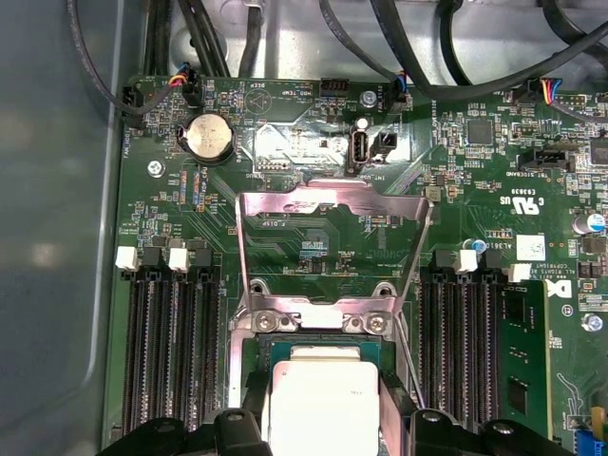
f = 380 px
1. Which is at a greater distance from the camera, the spot at pixel (95, 163) or the spot at pixel (499, 66)?
spot at pixel (499, 66)
2. How far is the spot at pixel (570, 82) from where the picture was taken? Use cm. Leave out the unit.
18.8
3. The spot at pixel (31, 15) — depth? Use cm. Leave out the unit.
11.4
4. At what distance from the camera does the spot at pixel (527, 35) appear? Use cm. Leave out the unit.
19.2
5. Please report the distance between the lens and the spot at pixel (193, 142). Use cm. Leave out the unit.
16.3
